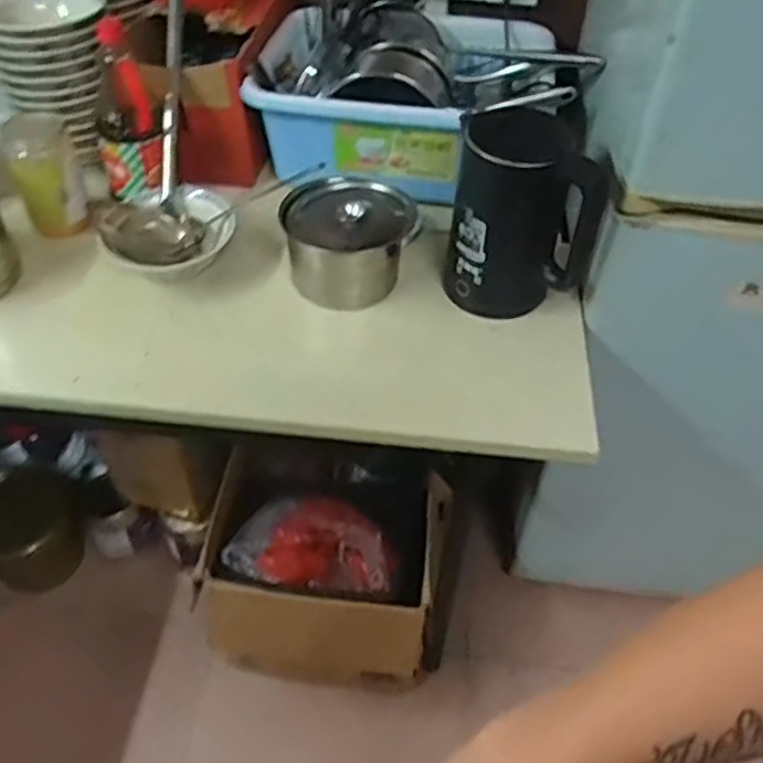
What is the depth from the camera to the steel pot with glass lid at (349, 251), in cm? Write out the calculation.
Edge pixels: (278, 221), (420, 221)
Real size across the view ~ 20.0 cm
Apparent size = 420 - 278 = 142 px
Focal length ~ 740 px
Depth = focal length * real size / apparent size = 740 * 20.0 / 142 = 104.2 cm
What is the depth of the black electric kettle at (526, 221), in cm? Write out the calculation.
Edge pixels: (517, 106), (517, 317)
Real size across the view ~ 27.7 cm
Apparent size = 317 - 106 = 211 px
Depth = focal length * real size / apparent size = 740 * 27.7 / 211 = 97.1 cm
